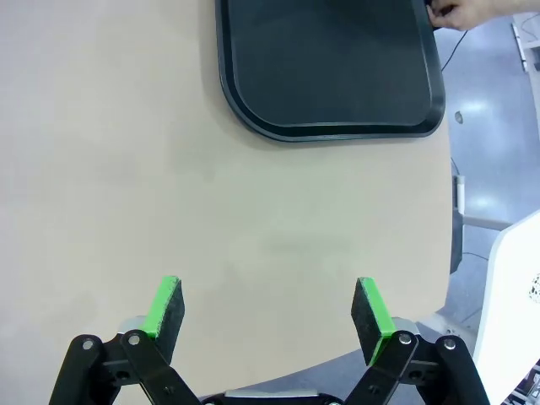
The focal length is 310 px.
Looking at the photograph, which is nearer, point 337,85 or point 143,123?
point 143,123

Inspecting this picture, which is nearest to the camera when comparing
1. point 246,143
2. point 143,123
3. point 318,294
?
point 143,123

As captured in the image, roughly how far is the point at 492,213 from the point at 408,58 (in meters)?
2.04

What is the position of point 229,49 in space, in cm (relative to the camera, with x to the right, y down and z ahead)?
(-3.6, -13.8, 23.6)

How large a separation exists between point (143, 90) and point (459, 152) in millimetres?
1861

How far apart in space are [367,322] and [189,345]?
0.684ft

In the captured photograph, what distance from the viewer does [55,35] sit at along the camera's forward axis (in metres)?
0.19

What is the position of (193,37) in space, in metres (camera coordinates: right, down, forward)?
(-0.068, -0.150, 0.231)

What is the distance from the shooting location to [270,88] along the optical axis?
0.25 m

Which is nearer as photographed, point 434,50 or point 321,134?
point 321,134

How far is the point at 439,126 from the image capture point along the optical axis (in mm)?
318

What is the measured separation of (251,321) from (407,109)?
28.2cm

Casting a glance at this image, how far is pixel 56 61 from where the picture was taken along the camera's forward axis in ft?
0.63

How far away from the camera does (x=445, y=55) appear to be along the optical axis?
1479 millimetres

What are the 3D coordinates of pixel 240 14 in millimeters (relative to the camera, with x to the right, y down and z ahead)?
(-27, -177, 236)

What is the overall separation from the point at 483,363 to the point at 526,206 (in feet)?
7.76

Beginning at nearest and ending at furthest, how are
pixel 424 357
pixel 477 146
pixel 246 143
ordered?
pixel 424 357 < pixel 246 143 < pixel 477 146

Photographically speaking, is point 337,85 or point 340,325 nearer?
point 337,85

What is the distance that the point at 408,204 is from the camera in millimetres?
327

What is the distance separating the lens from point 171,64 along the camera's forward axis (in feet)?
0.75

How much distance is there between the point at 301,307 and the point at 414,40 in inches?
13.38

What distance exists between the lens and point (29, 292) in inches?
8.08

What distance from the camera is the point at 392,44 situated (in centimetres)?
29.3
